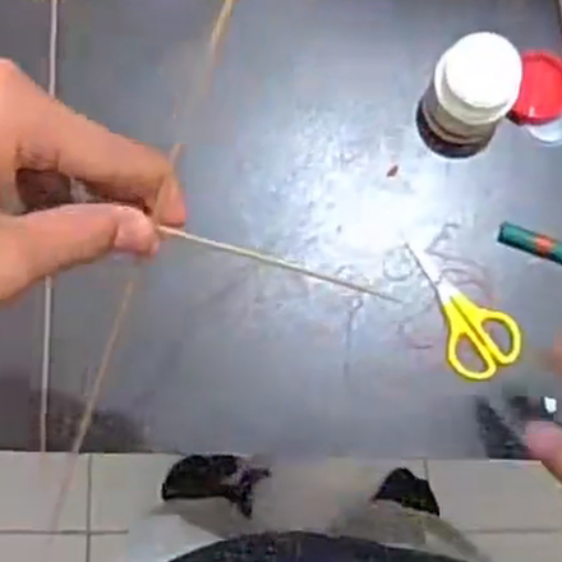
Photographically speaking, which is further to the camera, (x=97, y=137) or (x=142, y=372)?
(x=142, y=372)

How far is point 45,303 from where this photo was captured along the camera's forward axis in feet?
2.19

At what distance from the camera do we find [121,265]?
2.179ft

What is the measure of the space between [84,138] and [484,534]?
127.5 cm

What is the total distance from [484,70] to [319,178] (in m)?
0.14

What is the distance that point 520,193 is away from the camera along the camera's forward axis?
0.70 metres

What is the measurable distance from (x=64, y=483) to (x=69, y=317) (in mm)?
930

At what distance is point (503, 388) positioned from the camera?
0.69 metres

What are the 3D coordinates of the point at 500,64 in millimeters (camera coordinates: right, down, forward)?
(148, -147, 633)

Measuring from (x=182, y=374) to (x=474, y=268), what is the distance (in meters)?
0.23

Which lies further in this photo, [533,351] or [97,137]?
[533,351]

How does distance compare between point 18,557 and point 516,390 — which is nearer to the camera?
point 516,390

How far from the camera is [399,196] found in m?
0.70

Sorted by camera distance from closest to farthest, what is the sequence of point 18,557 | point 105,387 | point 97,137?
point 97,137 < point 105,387 < point 18,557

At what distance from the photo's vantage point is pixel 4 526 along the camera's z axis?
1.50 metres

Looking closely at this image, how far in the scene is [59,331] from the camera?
0.67 metres

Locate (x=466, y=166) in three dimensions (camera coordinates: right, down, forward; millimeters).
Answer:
(140, -86, 703)

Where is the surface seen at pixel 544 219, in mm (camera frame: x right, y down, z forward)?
(199, -47, 702)

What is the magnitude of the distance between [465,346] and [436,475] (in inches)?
33.20

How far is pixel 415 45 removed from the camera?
712 mm

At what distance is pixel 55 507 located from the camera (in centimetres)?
152.6

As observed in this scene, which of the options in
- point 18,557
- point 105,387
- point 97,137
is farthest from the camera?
point 18,557

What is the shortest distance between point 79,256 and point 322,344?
0.39m
